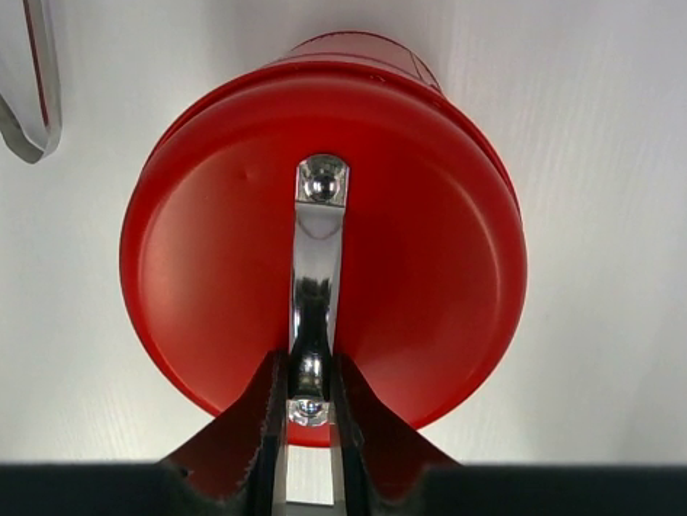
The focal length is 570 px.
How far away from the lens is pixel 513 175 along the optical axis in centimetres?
31.0

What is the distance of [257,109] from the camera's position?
0.128m

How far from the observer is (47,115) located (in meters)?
0.301

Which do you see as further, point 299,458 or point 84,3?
point 299,458

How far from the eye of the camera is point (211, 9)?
284mm

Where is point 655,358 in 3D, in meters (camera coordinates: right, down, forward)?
(0.190, 0.061, 0.349)

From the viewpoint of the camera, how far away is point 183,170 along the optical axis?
132 mm

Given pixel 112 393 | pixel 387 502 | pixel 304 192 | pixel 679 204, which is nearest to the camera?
pixel 387 502

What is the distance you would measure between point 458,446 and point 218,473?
34.5 cm

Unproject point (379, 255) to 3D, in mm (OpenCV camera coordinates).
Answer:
(9, -1, 137)

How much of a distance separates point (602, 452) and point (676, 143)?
0.677 ft

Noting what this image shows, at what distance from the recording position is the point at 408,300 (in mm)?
142

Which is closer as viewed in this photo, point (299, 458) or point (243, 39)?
point (243, 39)

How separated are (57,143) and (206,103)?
0.706ft

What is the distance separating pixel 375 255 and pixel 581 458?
0.322m

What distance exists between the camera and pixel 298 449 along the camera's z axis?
15.63 inches

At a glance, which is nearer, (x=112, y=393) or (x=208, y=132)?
(x=208, y=132)

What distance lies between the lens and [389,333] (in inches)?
5.75

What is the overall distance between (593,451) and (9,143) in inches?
15.94

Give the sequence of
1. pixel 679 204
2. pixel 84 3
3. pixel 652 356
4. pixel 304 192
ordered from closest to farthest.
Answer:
1. pixel 304 192
2. pixel 84 3
3. pixel 679 204
4. pixel 652 356

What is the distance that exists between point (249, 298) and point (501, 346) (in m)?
0.067

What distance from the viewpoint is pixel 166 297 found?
145mm

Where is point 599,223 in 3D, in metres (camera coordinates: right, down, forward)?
(0.139, -0.019, 0.317)
